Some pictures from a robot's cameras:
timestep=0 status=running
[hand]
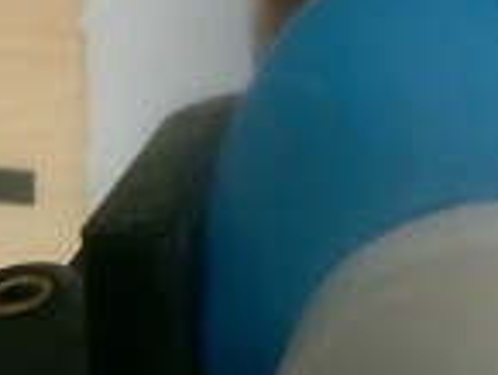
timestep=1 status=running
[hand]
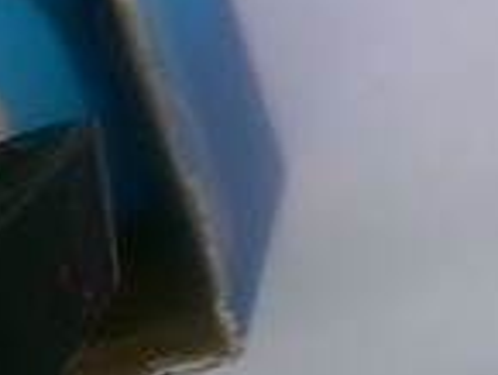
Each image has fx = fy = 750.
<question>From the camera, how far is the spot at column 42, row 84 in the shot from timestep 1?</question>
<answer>16.7 cm or so.</answer>
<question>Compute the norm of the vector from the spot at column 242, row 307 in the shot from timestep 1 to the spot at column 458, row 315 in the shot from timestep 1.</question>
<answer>That's roughly 19.2 cm.</answer>
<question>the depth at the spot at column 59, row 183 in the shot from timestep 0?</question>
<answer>About 48.4 cm.</answer>
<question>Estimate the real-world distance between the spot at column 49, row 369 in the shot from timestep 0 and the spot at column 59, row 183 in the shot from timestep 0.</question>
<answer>43.2 cm or so.</answer>
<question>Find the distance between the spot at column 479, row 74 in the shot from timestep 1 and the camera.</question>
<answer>32.1 cm from the camera.</answer>
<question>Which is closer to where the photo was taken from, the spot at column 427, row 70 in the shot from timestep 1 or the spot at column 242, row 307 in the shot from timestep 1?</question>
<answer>The nearer one is the spot at column 242, row 307 in the shot from timestep 1.</answer>
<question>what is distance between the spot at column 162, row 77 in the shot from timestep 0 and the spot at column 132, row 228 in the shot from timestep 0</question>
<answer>I get 37.8 cm.</answer>
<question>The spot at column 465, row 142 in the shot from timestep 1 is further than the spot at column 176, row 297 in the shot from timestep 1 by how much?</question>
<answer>Just about 11.7 cm.</answer>
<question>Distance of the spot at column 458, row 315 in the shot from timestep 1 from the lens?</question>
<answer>Roughly 35.7 cm from the viewpoint.</answer>
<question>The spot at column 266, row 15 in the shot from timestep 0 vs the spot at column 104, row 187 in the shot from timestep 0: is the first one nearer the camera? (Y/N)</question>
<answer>Y.</answer>
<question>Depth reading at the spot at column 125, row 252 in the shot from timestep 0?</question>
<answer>I'd say 7.6 cm.</answer>
